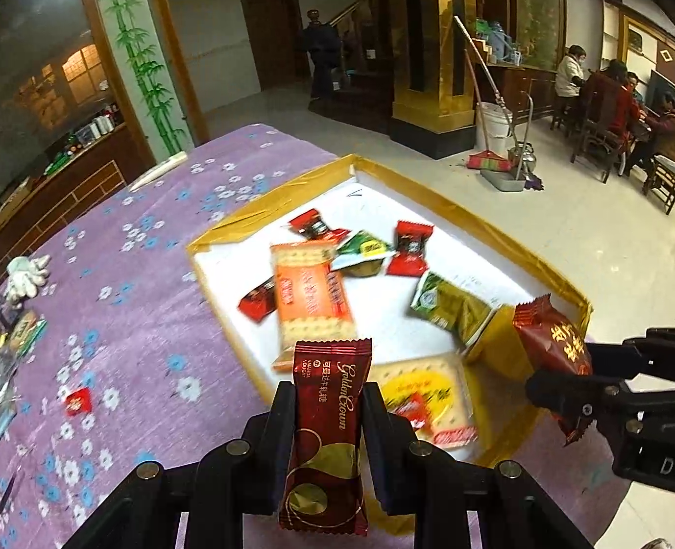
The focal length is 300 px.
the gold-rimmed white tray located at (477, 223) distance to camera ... 25.7 centimetres.
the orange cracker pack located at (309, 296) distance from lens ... 23.8 centimetres.
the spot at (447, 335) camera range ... 22.6 centimetres.
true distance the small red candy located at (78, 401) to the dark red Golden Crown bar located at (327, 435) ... 28.8 centimetres.
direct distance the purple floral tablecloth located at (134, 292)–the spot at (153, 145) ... 110.9 centimetres.
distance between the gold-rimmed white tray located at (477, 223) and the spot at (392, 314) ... 11.9 centimetres.
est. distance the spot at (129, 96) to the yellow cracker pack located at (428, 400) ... 140.3 centimetres.
